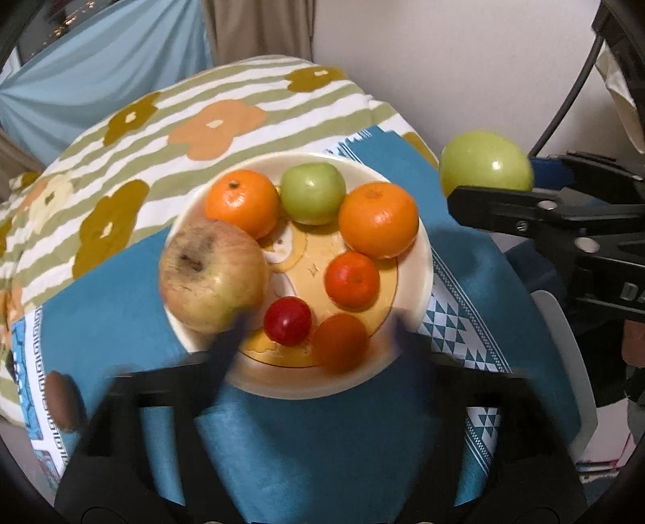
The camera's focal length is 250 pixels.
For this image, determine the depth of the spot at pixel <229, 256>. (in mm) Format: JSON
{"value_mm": 127}

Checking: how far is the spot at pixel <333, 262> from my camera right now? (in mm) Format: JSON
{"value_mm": 165}

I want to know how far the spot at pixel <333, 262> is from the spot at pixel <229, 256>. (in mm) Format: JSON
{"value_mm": 69}

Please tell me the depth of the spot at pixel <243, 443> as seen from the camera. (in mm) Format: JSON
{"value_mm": 128}

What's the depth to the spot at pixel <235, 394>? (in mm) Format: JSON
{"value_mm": 147}

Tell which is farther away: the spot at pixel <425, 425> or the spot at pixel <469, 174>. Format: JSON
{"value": "spot at pixel <425, 425>"}

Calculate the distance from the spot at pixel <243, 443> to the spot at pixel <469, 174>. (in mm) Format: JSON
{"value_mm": 213}

